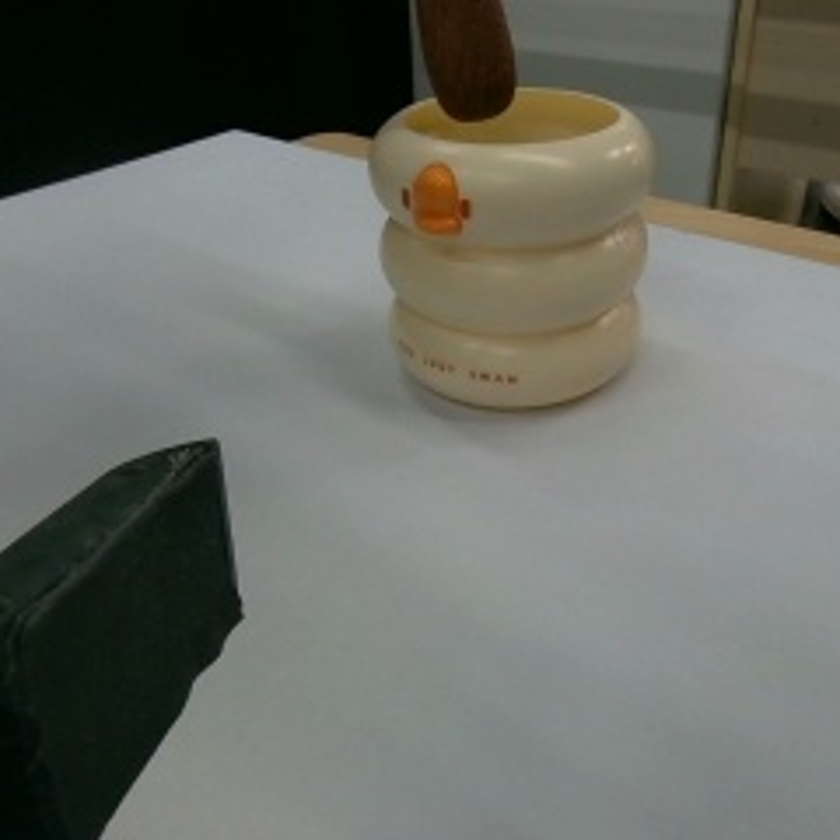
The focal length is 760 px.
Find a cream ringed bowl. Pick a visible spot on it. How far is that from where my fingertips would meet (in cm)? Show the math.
Where the fingertips would meet: at (576, 464), depth ≈ 11.2 cm
Cream ringed bowl: at (526, 180), depth ≈ 24.0 cm
Forward = object depth - fingertip depth = 24.0 - 11.2 = 12.8 cm
Right of the fingertips ≈ -0.6 cm
Down from the fingertips ≈ -8.2 cm
Straight-line distance = √(forward² + right² + down²) = √(12.8² + (-0.6)² + (-8.2)²) = 15.2 cm
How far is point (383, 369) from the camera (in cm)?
32.3
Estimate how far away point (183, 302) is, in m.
0.377
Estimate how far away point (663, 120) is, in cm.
147.1
